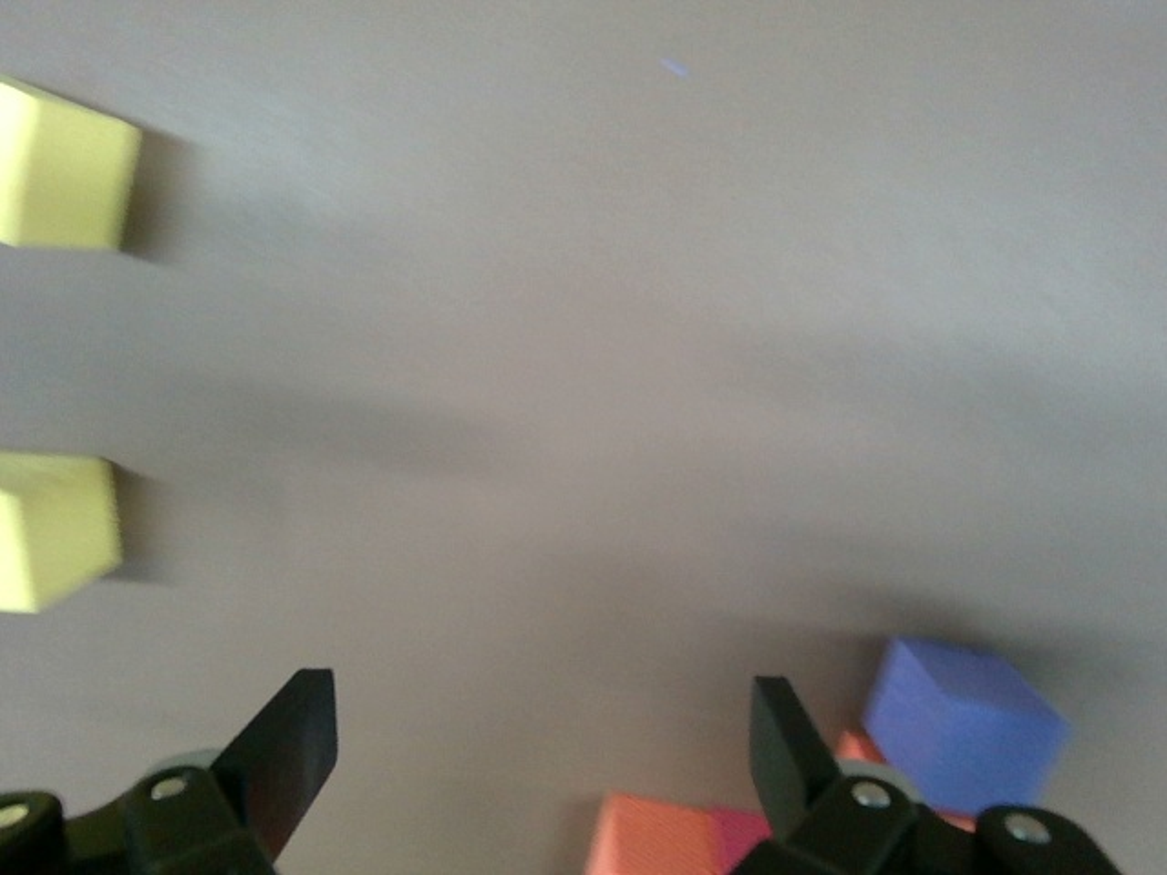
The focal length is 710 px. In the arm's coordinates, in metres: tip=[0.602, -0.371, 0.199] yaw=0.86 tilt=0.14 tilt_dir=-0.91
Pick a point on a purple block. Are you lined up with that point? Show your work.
Purple block: at (954, 719)
Going straight down, the gripper lands at: (579, 479)
Offset right in the picture ≈ 0.173 m
Offset up in the picture ≈ -0.102 m
Picture right, in the arm's axes = (cos(yaw), sin(yaw)) = (cos(0.86), sin(0.86)) = (0.652, 0.758)
Picture up, in the arm's axes = (-sin(yaw), cos(yaw)) = (-0.758, 0.652)
Move = offset right × picture right + offset up × picture up = 0.173 × (0.652, 0.758) + (-0.102) × (-0.758, 0.652) = (0.190, 0.065) m
Target = tip + move = (0.602, -0.371) + (0.190, 0.065) = (0.792, -0.306) m
Length of the move = √(0.190² + 0.065²) = 0.201 m
Lined up (within 0.02 m)? 0.201 ≥ 0.02, so no
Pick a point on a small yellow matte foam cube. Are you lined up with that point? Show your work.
Small yellow matte foam cube: at (59, 505)
Going straight down, the gripper lands at: (579, 479)
Offset right in the picture ≈ -0.248 m
Offset up in the picture ≈ 0.000 m
Picture right, in the arm's axes = (cos(yaw), sin(yaw)) = (cos(0.86), sin(0.86)) = (0.652, 0.758)
Picture up, in the arm's axes = (-sin(yaw), cos(yaw)) = (-0.758, 0.652)
Move = offset right × picture right + offset up × picture up = -0.248 × (0.652, 0.758) + 0.000 × (-0.758, 0.652) = (-0.162, -0.188) m
Target = tip + move = (0.602, -0.371) + (-0.162, -0.188) = (0.440, -0.559) m
Length of the move = √((-0.162)² + (-0.188)²) = 0.248 m
Lined up (within 0.02 m)? 0.248 ≥ 0.02, so no
